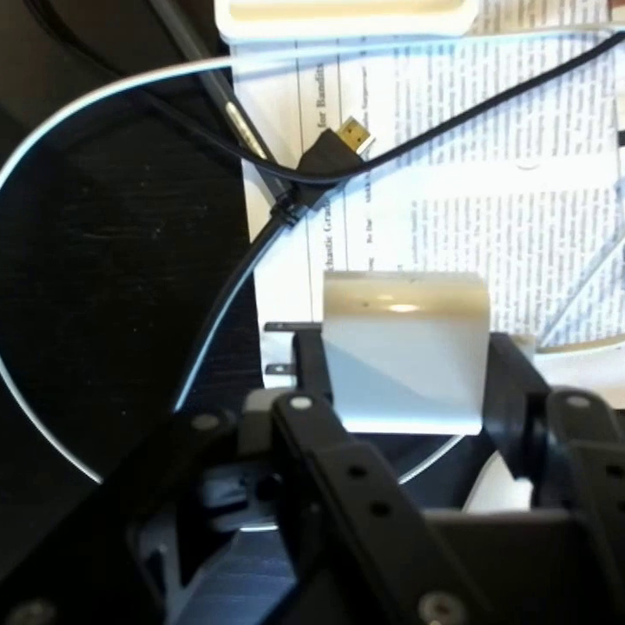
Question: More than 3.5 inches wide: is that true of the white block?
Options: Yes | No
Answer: No

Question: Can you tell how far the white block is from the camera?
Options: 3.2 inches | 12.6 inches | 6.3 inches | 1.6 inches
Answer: 6.3 inches

